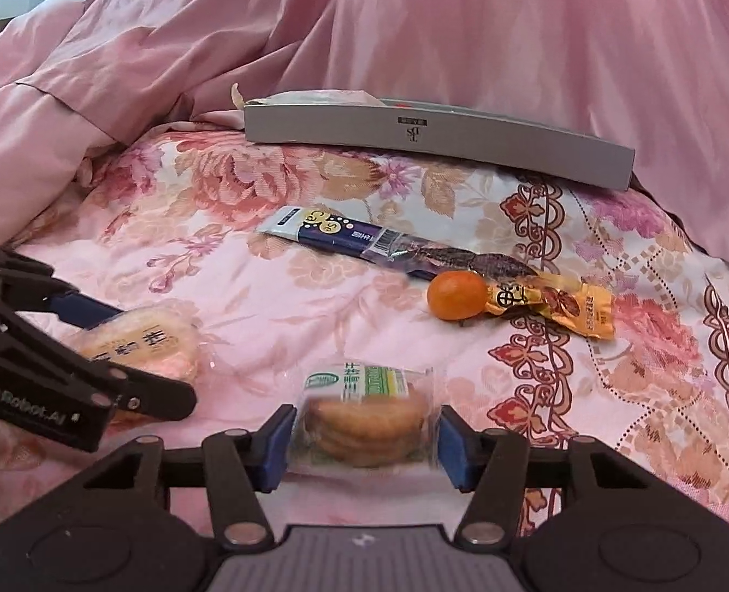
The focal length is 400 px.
[request] What's the distance from my viewpoint to the gold-wrapped snack at pixel 557,301? Tell me briefly.
[reply] Looks like 24.2 cm.
[request] How far from the camera would you say the spot at 113,79 is? Tell me briefly.
[reply] Roughly 35.6 cm from the viewpoint.
[request] The spot at 567,173 nearer to the lens than the cracker at pixel 143,348?
[reply] Nope
[request] What's the camera's distance to the pink quilt at pixel 525,21? Answer in a sentence.
[reply] I'd estimate 42.0 cm.
[request] need distance the small orange fruit at pixel 457,294 to the pink quilt at pixel 525,21
Tell me briefly.
[reply] Approximately 44.5 cm.
[request] I'm trying to tell which is farther from the camera, the small orange fruit at pixel 457,294 or the grey box at pixel 432,141. Tell me briefly.
[reply] Farther: the grey box
